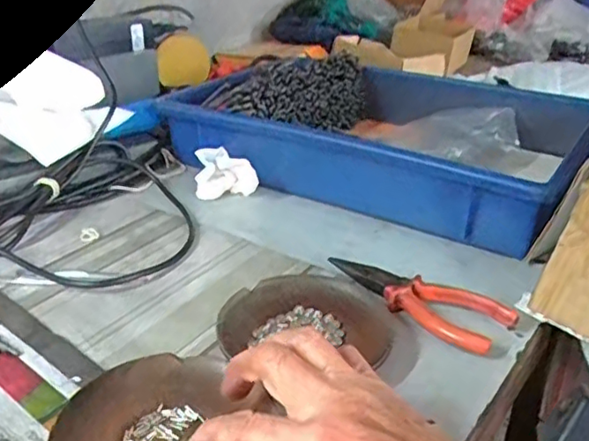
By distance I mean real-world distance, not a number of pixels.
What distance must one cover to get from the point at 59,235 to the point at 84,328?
0.487 feet

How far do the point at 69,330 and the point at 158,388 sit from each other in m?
0.102

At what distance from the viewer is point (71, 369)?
382mm

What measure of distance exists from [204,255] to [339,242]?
4.71 inches

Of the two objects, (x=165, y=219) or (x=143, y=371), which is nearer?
(x=143, y=371)

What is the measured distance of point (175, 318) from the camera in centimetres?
43.3

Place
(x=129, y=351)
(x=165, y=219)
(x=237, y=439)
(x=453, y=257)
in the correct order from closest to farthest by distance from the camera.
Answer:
(x=237, y=439) < (x=129, y=351) < (x=453, y=257) < (x=165, y=219)

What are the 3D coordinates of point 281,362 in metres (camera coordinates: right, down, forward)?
(-0.006, 0.068, 0.289)

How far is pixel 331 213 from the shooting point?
592mm

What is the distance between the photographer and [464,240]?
529 mm

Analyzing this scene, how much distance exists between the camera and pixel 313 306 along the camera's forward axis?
1.418ft

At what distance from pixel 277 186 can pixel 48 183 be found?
0.726 feet

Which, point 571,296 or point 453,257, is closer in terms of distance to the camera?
point 571,296

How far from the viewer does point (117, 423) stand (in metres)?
0.329

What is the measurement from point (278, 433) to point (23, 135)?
0.467 m

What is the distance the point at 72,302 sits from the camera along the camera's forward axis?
1.463ft

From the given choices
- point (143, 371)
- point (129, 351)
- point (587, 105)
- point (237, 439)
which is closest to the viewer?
point (237, 439)

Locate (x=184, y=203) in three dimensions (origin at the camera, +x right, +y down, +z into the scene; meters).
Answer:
(-0.108, -0.017, 0.595)

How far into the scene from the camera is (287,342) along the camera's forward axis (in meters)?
0.303

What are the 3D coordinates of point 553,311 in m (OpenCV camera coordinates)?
(0.180, 0.064, 0.422)

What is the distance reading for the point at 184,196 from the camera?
2.000ft

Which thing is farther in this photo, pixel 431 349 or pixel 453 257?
pixel 453 257

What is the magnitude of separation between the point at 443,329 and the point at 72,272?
28.5cm
